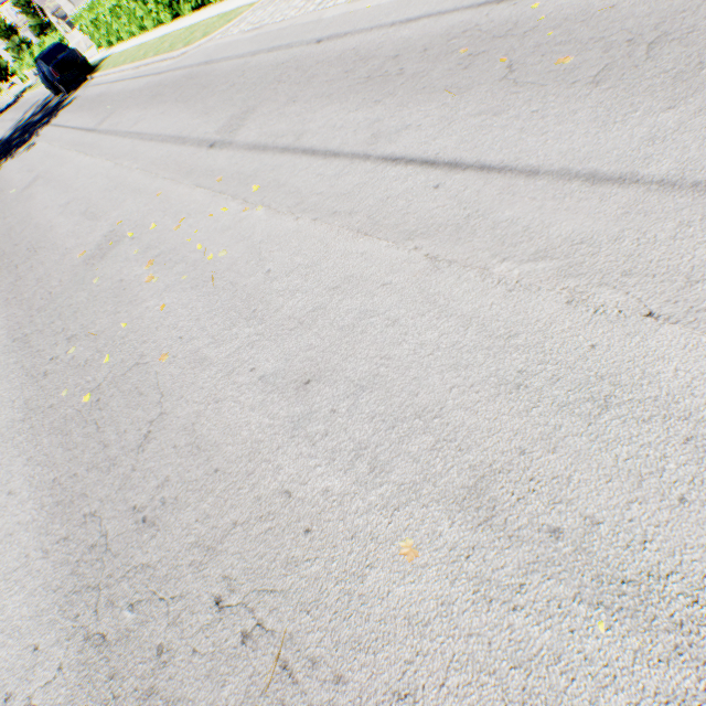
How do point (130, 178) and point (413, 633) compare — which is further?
point (130, 178)

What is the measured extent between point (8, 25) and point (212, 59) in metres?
84.6

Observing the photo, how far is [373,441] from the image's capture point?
1.99 m

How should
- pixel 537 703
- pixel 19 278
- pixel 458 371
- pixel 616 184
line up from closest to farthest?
pixel 537 703 → pixel 458 371 → pixel 616 184 → pixel 19 278

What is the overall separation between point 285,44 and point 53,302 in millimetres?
6275

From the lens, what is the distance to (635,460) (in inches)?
58.6

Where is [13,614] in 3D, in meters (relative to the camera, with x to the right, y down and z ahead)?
(-2.29, 1.77, 2.38)

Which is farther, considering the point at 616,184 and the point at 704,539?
the point at 616,184

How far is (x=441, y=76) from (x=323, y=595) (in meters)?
4.74

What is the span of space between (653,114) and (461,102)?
1613 millimetres

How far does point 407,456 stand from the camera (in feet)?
6.14

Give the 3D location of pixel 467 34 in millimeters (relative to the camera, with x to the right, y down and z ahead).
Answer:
(1299, -3620, 4016)

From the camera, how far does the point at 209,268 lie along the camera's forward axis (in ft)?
12.1

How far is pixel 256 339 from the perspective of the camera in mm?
2822

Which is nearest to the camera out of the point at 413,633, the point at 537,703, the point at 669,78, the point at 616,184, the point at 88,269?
the point at 537,703

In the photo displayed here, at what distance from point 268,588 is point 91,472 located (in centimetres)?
194

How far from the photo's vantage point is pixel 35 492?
295 centimetres

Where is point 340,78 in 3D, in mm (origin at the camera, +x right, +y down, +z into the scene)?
(-175, -3777, 4863)

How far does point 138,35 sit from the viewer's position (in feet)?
59.0

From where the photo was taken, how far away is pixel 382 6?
5.70 m

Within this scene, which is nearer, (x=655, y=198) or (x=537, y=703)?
(x=537, y=703)

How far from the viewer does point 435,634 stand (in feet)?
4.78

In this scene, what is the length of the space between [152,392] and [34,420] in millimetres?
1596
